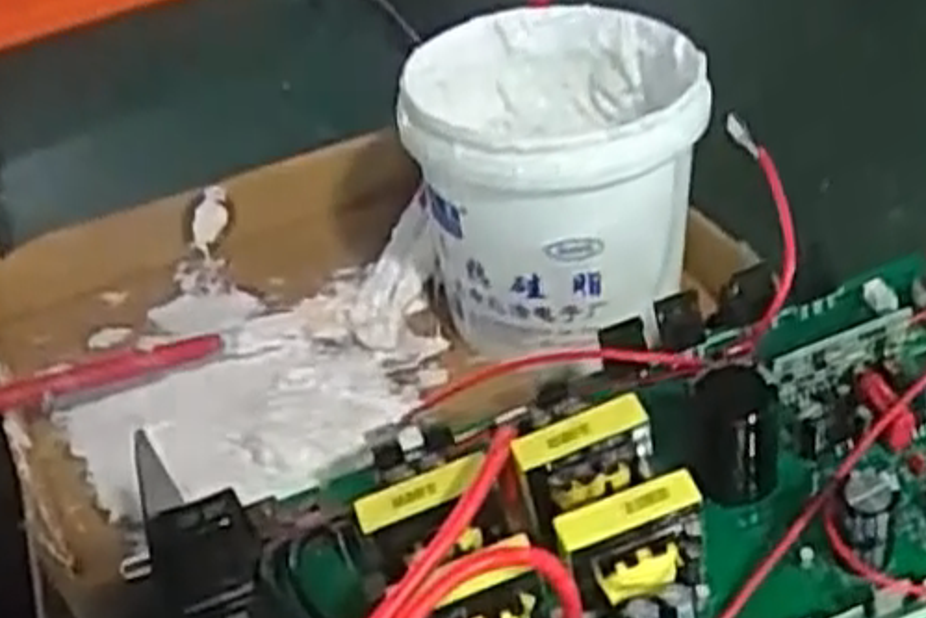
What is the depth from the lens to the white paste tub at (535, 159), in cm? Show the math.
Opposite edges: (553, 5), (553, 348)
True span parallel to the image plane ≈ 14.9 cm
Apparent span = 348 − 5 = 343 px
Focal length ≈ 1200 px
Distance from the camera = focal length × true span ÷ apparent span = 1200 × 14.9 ÷ 343 = 52.1 cm
